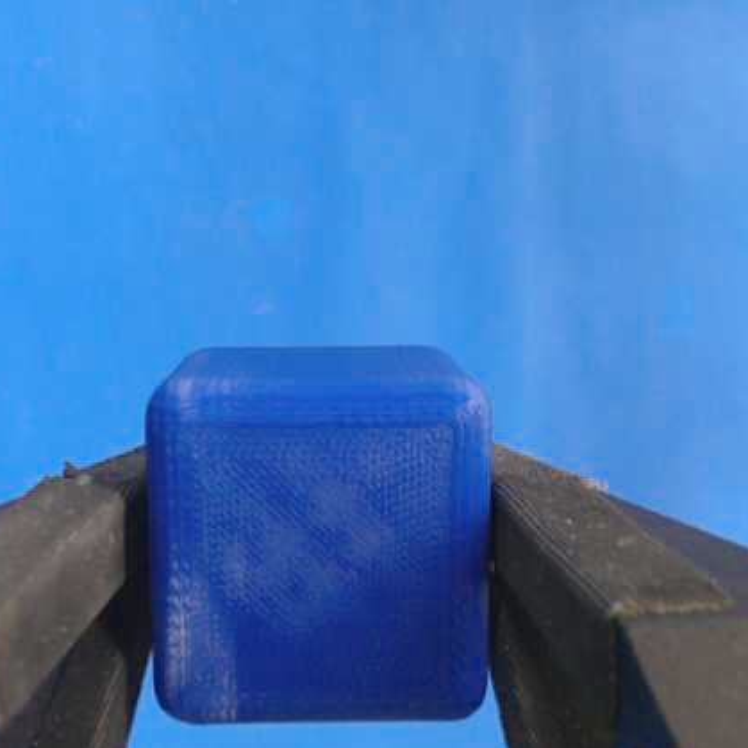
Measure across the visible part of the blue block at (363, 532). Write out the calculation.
Actual size ≈ 3.8 cm
Edges: (151, 536), (490, 531)
Size in pixels = √((490 − 151)² + (536 − 531)²) = 339 px
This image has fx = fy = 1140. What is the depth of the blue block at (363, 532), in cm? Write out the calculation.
Depth = focal length × actual size ÷ size in pixels = 1140 × 3.8 ÷ 339 = 12.8 cm
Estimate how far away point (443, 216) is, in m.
0.36
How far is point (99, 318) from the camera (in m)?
0.36
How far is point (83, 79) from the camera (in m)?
0.35
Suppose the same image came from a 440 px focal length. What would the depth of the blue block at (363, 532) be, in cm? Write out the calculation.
Depth = focal length × actual size ÷ size in pixels = 440 × 3.8 ÷ 339 = 4.9 cm
